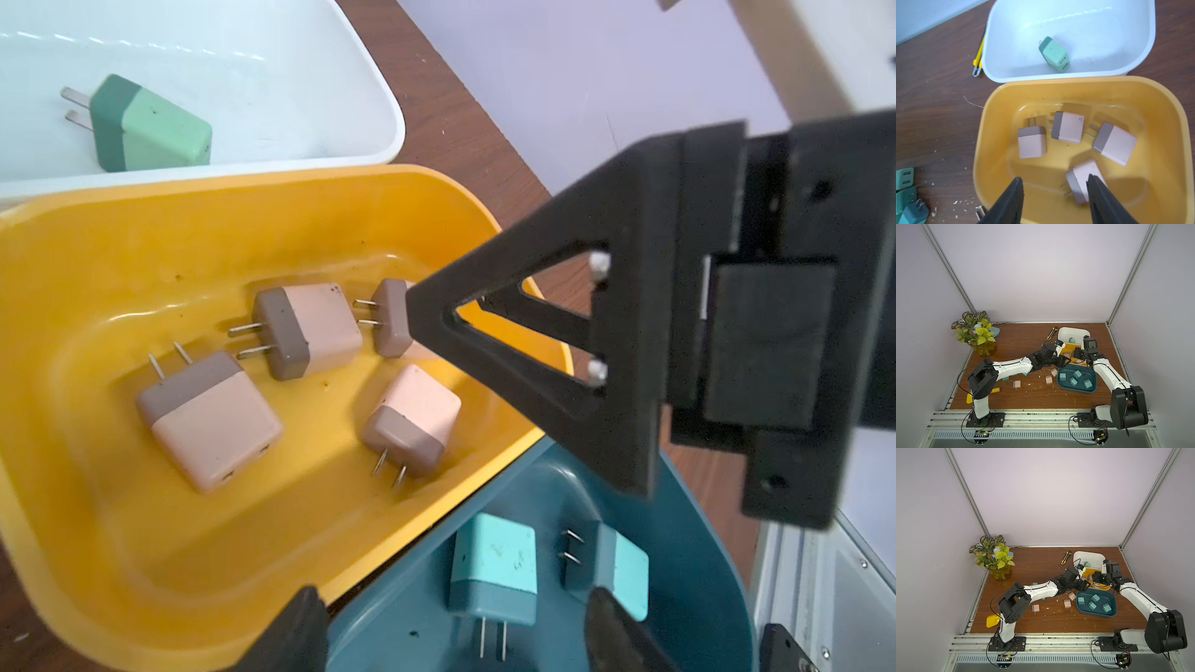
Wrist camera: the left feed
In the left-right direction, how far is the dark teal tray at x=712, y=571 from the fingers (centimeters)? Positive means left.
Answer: -15.6
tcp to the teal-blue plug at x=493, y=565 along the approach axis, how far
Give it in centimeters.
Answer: 8.2
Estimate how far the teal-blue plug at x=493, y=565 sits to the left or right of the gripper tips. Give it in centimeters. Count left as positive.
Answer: -2.2
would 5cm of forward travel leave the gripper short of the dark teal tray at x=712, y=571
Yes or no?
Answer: yes
